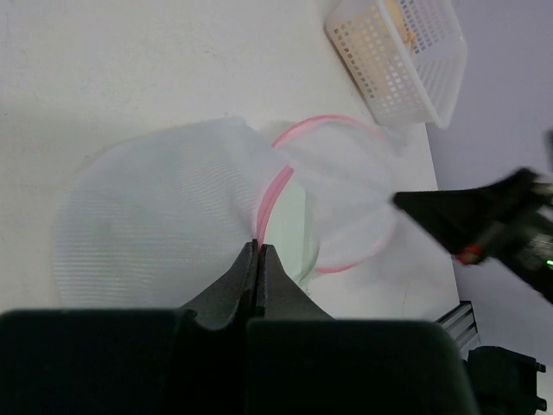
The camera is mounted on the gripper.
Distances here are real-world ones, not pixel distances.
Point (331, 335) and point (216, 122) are 33 centimeters apart.
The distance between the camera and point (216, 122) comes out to 34 centimeters.
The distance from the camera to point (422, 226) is 33 centimeters.
